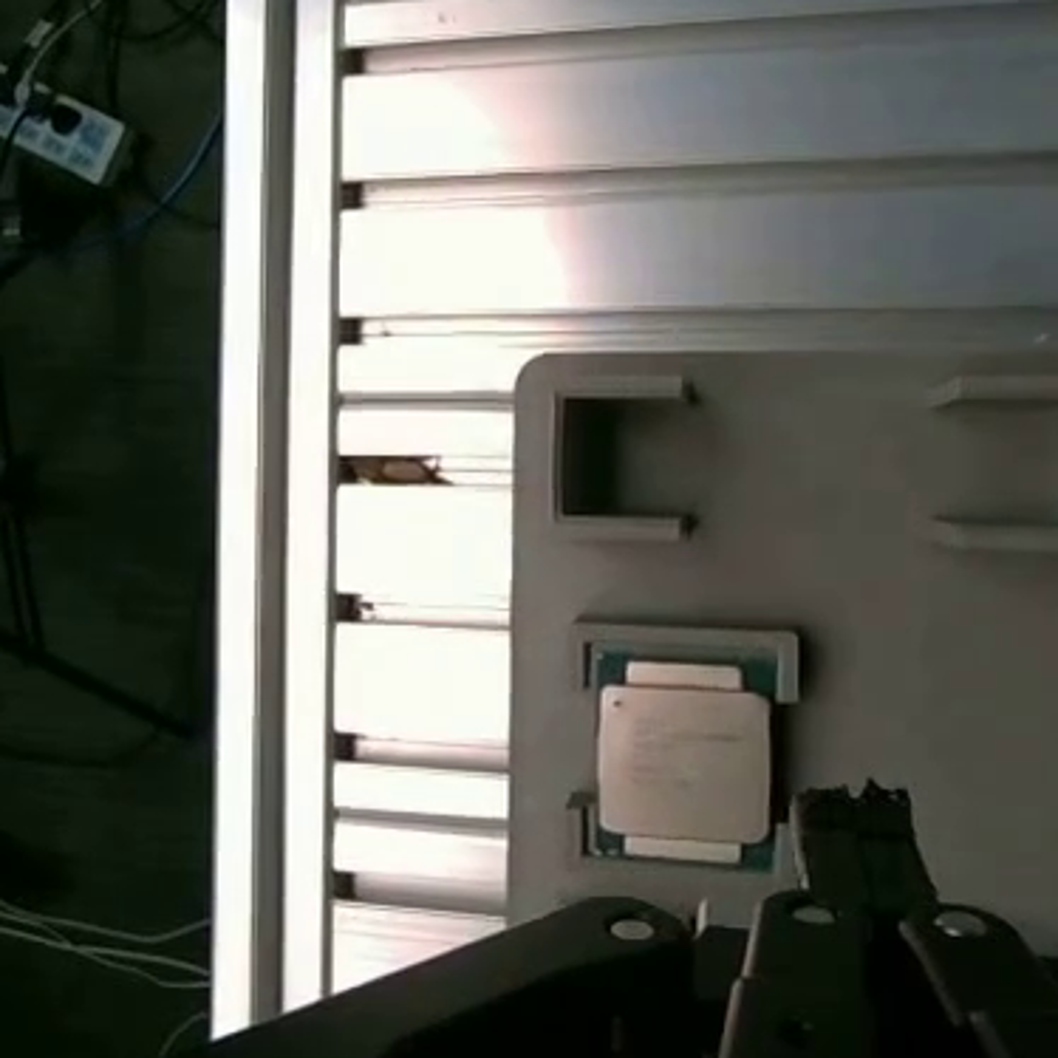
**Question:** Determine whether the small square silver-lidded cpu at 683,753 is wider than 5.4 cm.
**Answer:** no

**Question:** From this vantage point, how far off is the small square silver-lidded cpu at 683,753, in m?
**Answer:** Close to 0.272 m.

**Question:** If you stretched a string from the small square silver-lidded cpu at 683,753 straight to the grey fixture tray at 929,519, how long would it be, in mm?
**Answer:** It's about 83 mm.

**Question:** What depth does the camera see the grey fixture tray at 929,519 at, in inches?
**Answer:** It's 10.8 in away.

